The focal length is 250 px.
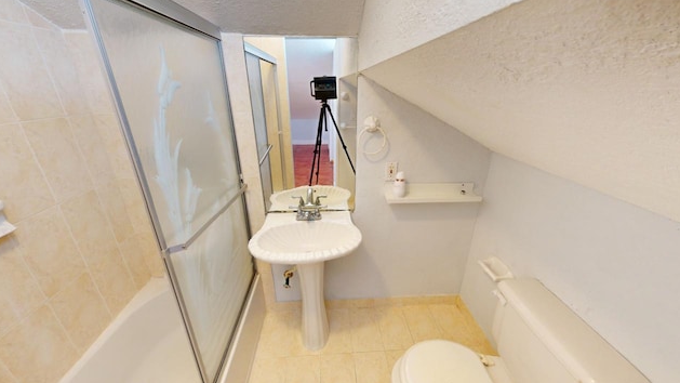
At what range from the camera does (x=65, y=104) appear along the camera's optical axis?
45.7 inches

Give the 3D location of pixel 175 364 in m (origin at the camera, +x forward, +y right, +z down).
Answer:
(1.42, -0.92, 0.97)

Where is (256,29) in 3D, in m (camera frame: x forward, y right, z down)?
(1.18, -0.39, -0.75)

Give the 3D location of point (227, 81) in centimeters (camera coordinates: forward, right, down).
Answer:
(125, -55, -54)

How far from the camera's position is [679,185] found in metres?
0.42

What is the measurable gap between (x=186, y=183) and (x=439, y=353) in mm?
1180

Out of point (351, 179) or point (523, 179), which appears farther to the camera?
point (351, 179)

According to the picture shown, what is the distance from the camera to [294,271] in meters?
1.62

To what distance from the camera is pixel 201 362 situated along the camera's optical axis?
97 cm

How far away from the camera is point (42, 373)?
3.28 ft

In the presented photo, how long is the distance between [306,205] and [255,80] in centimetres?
72

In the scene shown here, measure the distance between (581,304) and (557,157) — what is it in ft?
1.93

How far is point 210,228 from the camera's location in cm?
113

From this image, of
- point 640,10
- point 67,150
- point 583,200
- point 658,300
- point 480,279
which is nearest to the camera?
point 640,10

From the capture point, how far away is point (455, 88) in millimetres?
642

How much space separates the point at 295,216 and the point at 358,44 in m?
0.95

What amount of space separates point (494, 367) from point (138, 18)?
1.71m

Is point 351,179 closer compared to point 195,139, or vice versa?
point 195,139

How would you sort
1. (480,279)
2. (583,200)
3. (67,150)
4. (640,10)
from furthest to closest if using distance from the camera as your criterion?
(480,279), (67,150), (583,200), (640,10)

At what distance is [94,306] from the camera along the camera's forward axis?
1244mm

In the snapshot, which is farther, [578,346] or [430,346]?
[430,346]

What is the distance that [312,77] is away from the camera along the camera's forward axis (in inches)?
51.6

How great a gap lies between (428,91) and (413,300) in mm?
1458
